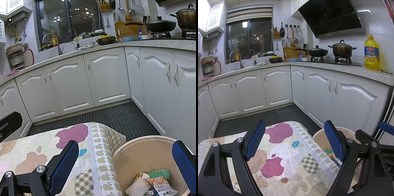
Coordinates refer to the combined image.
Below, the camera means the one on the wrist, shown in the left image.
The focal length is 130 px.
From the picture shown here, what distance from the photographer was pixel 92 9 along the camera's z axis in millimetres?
1743

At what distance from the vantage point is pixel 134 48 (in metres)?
1.05

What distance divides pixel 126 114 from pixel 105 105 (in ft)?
1.09

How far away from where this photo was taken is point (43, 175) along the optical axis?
71 mm

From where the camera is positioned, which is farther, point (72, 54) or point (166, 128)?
point (72, 54)

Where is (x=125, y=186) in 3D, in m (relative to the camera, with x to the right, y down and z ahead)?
(0.092, 0.339, 0.407)

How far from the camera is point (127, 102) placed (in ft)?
5.28

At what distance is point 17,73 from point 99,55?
1015mm

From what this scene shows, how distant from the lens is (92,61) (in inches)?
55.20

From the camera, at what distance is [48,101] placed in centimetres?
153.0

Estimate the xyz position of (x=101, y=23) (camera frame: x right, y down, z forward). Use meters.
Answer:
(0.003, -1.175, 1.814)

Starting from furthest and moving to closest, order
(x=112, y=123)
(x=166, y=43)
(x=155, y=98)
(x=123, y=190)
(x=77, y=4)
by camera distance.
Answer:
1. (x=77, y=4)
2. (x=112, y=123)
3. (x=155, y=98)
4. (x=166, y=43)
5. (x=123, y=190)

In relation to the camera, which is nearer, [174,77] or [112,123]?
[174,77]

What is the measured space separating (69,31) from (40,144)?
1.89 meters

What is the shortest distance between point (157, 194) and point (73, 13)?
2326mm

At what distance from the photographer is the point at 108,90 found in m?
1.55

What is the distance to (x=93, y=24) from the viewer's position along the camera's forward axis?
1823 millimetres
